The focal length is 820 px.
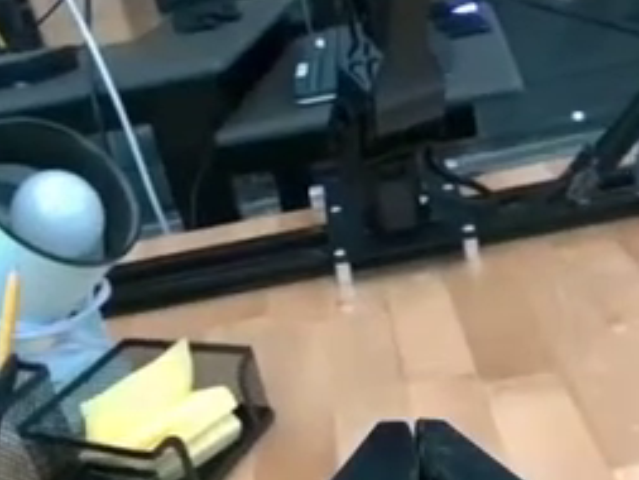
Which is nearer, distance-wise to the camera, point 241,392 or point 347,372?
point 241,392

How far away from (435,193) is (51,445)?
40.5cm

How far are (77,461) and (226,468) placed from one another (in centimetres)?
8.2

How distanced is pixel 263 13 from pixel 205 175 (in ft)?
1.190

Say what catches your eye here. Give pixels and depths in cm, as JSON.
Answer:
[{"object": "upright pencil", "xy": [3, 344], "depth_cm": 42.6}]

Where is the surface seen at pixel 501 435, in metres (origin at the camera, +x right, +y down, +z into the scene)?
(0.101, 0.109, 0.446)

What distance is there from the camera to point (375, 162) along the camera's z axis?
66.3cm

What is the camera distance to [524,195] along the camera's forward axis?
2.347 ft

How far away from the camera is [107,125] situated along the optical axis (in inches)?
39.05

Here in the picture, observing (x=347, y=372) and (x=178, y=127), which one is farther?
(x=178, y=127)

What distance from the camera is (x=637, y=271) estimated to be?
59.2 centimetres

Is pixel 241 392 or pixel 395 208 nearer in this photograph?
pixel 241 392

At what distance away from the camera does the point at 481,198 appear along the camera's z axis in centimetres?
72.1

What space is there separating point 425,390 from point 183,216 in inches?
23.48

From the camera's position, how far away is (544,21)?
327.8 cm

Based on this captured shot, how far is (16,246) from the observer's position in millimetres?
473

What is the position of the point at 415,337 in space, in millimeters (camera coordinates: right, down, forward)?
(68, 68, 569)

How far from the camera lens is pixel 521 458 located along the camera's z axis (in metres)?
0.424
